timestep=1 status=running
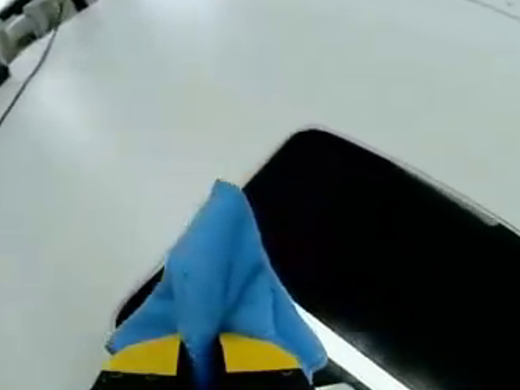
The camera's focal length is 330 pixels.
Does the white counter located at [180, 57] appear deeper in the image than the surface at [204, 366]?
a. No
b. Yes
b.

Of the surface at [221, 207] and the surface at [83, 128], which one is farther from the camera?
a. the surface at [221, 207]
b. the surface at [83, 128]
b.

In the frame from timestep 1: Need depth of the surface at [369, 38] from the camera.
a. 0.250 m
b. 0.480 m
a.

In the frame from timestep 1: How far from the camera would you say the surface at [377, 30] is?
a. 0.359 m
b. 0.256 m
b.

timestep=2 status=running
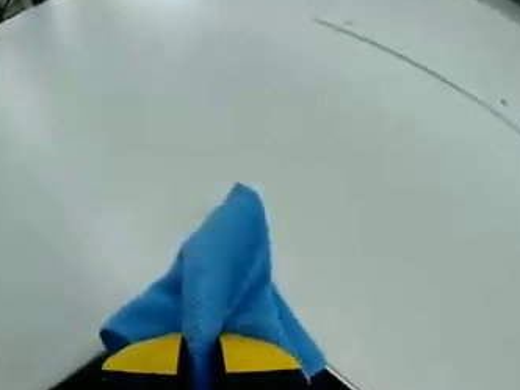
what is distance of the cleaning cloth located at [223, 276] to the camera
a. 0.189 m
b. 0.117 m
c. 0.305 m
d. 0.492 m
b.

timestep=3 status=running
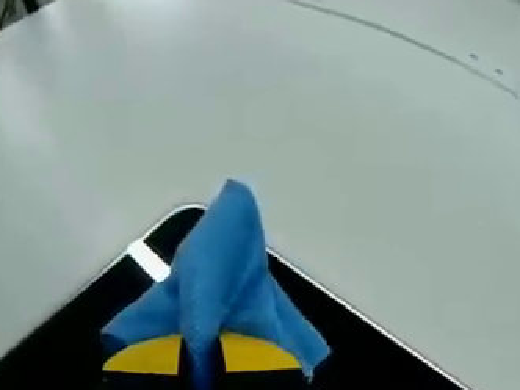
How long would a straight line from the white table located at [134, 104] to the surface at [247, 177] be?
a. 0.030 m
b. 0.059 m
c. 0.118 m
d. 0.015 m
c.

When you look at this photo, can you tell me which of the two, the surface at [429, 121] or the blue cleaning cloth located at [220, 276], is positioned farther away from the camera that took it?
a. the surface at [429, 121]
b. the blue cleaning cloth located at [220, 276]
a.

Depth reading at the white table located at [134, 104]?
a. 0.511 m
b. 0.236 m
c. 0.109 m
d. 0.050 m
b.

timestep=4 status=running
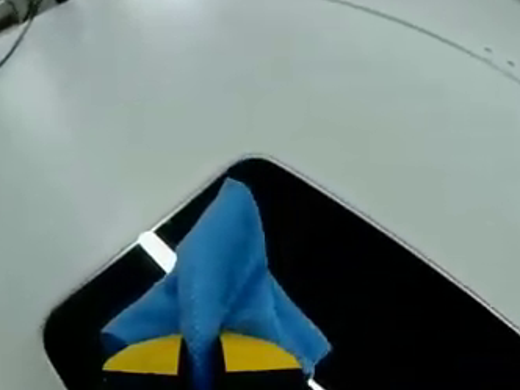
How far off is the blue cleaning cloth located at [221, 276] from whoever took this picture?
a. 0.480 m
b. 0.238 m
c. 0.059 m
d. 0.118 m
d.

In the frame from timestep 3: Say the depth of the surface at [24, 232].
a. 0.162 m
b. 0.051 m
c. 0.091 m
a.

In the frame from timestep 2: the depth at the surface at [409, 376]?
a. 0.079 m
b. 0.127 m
b.

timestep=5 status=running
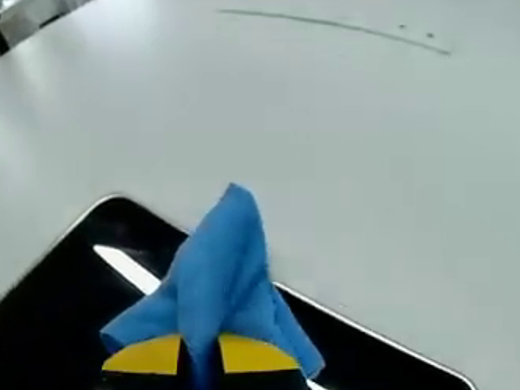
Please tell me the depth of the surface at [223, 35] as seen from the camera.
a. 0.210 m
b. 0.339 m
b.

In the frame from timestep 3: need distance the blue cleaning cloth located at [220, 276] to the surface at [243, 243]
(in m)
0.017 m.

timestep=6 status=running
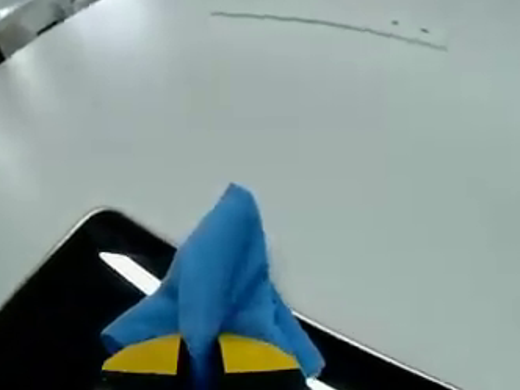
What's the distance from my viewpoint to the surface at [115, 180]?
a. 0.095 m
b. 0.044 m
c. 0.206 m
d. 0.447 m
c.

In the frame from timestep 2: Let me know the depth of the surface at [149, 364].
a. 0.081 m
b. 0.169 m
a.

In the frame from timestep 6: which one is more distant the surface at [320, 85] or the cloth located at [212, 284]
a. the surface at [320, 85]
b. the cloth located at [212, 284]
a.

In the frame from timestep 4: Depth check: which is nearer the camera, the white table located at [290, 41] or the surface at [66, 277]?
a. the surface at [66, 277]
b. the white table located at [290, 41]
a.

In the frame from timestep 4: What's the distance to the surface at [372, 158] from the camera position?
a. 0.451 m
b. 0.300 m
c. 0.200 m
c.

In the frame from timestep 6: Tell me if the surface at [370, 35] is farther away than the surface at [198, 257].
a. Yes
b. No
a.

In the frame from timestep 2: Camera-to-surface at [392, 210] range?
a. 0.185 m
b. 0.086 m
a.

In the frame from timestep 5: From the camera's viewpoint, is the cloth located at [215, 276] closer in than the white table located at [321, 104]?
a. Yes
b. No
a.

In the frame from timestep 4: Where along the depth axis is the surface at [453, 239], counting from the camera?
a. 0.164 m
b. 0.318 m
a.

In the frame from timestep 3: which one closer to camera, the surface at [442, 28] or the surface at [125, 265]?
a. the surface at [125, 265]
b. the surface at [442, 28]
a.

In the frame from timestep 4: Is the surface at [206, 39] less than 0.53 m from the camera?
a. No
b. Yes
b.

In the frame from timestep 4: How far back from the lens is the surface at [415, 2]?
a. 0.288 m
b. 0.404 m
b.

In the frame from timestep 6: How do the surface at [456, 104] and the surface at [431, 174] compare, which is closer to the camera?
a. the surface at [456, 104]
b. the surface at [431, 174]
b.

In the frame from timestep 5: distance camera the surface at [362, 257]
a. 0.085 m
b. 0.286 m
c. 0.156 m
c.

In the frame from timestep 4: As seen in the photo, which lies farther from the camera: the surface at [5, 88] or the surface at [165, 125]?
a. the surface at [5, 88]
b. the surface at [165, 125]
a.

